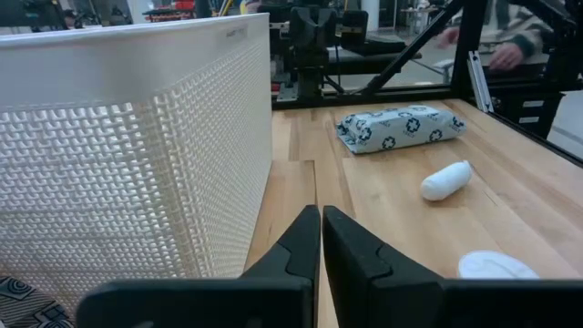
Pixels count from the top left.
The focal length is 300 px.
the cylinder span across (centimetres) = 3
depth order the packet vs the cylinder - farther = packet
